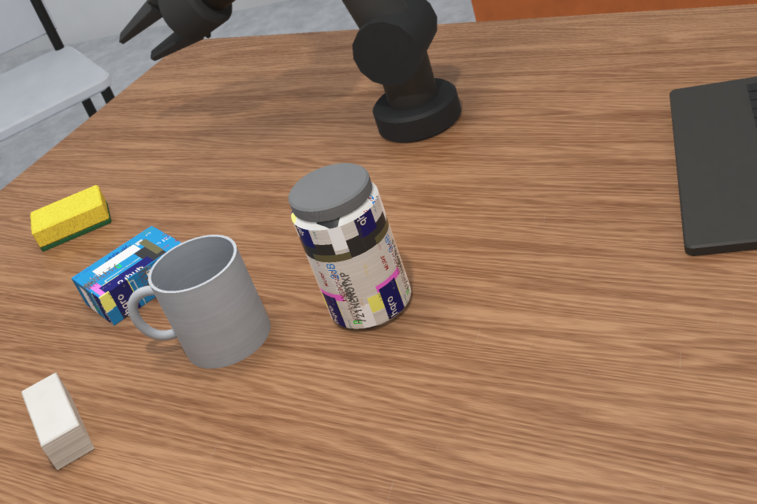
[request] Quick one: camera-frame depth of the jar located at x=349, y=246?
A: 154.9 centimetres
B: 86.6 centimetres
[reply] B
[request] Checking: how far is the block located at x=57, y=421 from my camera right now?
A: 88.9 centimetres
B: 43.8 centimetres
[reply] A
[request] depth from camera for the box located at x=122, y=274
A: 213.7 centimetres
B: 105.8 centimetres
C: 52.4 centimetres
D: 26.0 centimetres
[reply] B
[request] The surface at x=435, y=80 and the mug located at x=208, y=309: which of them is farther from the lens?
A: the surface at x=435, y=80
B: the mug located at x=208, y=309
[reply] A
